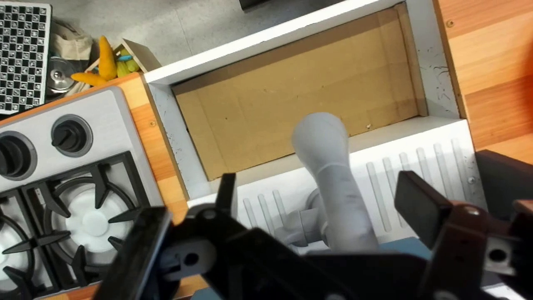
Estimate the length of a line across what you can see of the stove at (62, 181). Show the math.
Actual size: about 23.0 cm
Edges: (42, 106), (90, 284)
Size in pixels = sqrt((90 - 42)^2 + (284 - 106)^2) = 184 px
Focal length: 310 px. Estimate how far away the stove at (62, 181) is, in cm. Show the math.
Depth = focal length * actual size / size in pixels = 310 * 23.0 / 184 = 38.8 cm
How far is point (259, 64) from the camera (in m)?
0.427
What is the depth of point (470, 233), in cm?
9.7
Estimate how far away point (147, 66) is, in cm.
84.8
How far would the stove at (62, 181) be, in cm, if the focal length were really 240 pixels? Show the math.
Depth = focal length * actual size / size in pixels = 240 * 23.0 / 184 = 30.0 cm
